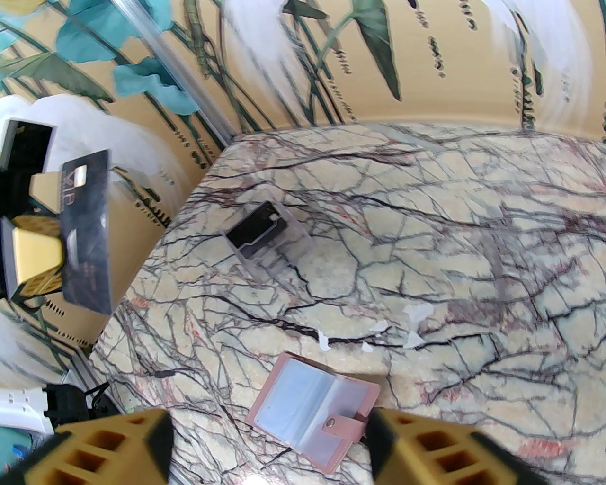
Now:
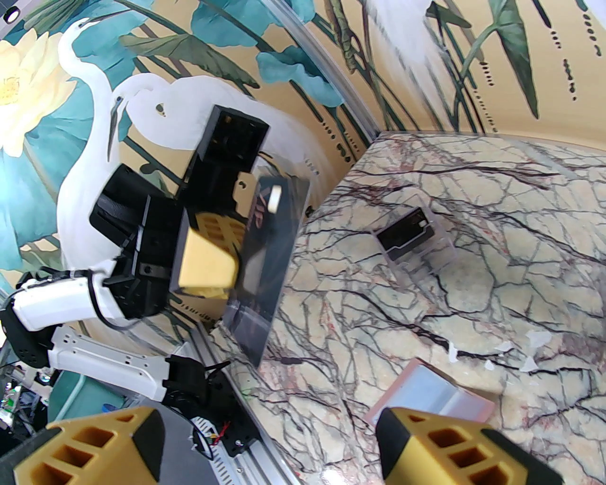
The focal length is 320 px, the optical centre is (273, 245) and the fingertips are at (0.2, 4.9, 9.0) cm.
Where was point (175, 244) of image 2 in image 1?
[2, 251]
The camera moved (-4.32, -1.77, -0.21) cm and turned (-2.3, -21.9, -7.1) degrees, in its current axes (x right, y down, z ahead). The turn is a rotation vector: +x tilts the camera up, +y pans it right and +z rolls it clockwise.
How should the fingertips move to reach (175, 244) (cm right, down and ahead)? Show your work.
Match in image 1: (2, 251)
Lens distortion: too large to triangulate
Depth ≈ 23.1 cm
Right of the camera ≈ -7.3 cm
Down from the camera ≈ 0.0 cm
Offset = (right, down, depth) - fingertips = (-7.3, 0.0, 23.1) - (0.2, 4.9, 9.0) = (-7.5, -4.9, 14.1) cm
Between the fingers? no
